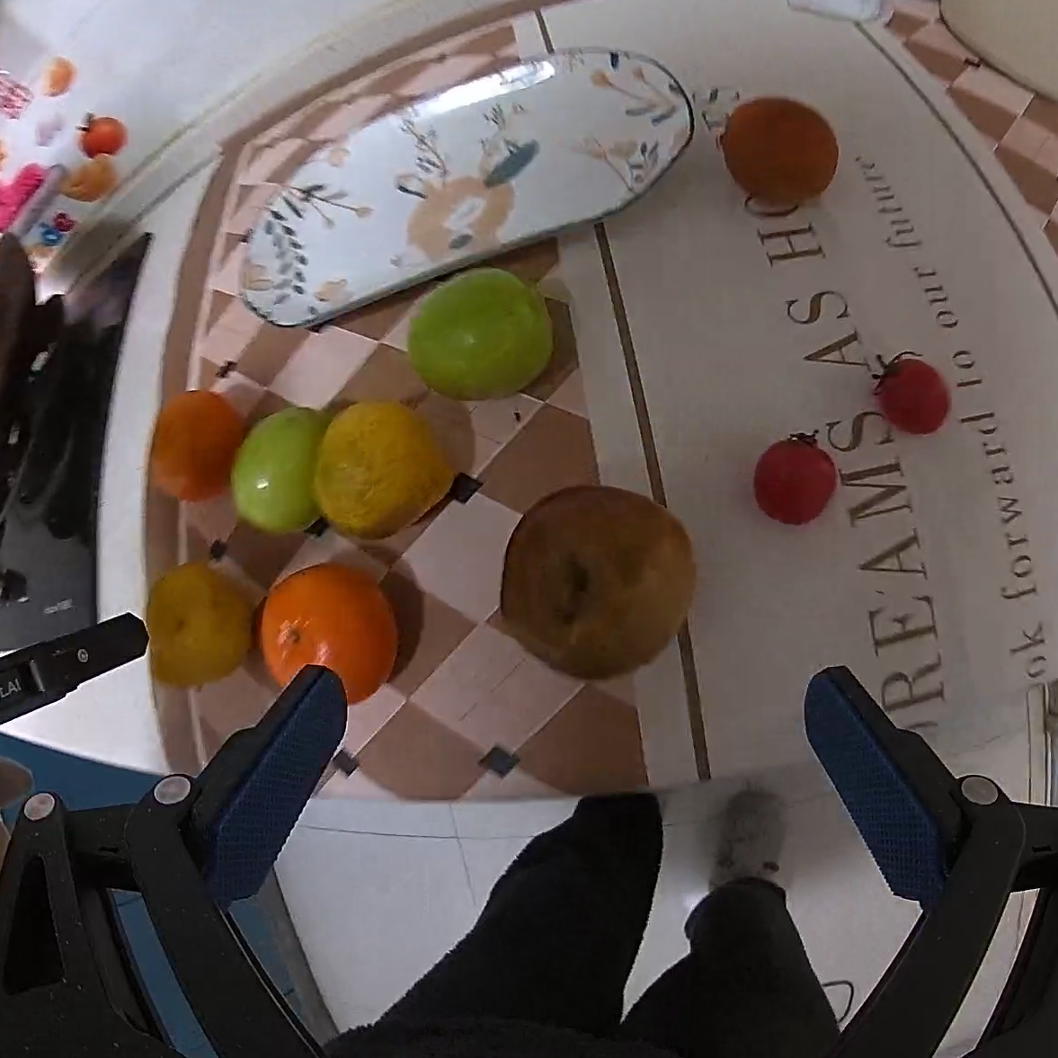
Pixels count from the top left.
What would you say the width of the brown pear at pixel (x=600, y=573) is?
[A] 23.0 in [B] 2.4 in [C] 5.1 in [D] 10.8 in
[B] 2.4 in
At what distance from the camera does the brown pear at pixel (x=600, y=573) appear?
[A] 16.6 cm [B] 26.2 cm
[A] 16.6 cm
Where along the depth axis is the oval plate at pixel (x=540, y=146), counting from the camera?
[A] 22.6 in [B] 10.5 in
[B] 10.5 in
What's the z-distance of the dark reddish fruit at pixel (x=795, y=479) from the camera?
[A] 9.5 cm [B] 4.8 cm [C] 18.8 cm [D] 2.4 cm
[C] 18.8 cm
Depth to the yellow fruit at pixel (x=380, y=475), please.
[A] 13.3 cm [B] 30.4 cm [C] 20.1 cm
[C] 20.1 cm
